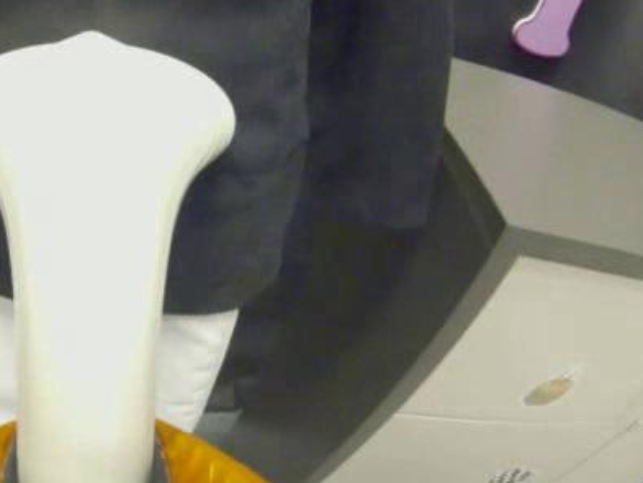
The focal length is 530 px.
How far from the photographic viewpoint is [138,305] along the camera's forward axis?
0.12 metres

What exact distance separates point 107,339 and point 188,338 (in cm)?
17.6

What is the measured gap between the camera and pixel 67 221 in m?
0.12

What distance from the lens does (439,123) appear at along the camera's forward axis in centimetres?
26.6

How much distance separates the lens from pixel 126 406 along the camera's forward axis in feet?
0.37

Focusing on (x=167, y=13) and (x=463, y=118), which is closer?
(x=167, y=13)

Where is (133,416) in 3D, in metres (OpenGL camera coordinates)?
(-0.041, -0.048, -0.112)

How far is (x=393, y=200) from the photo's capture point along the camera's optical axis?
0.940ft

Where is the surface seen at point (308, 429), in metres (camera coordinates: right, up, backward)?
(0.002, -0.178, -0.422)

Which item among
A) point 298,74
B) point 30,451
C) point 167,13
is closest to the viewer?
point 30,451

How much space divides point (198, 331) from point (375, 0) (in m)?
0.22

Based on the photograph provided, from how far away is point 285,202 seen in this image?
9.96 inches

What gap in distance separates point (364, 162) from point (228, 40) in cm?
11.2

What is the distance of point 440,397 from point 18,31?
32.1cm

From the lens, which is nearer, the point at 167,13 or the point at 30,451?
the point at 30,451

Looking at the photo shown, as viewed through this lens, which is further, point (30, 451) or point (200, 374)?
point (200, 374)

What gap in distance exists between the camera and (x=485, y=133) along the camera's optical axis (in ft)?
1.00

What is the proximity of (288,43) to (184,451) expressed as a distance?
180 millimetres

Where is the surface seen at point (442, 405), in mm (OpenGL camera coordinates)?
(88, -116, -320)

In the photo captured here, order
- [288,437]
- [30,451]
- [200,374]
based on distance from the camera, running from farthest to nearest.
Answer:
1. [288,437]
2. [200,374]
3. [30,451]

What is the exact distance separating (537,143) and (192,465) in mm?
298

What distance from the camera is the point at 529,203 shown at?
0.25 meters

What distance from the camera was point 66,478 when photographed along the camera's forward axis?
0.320 feet
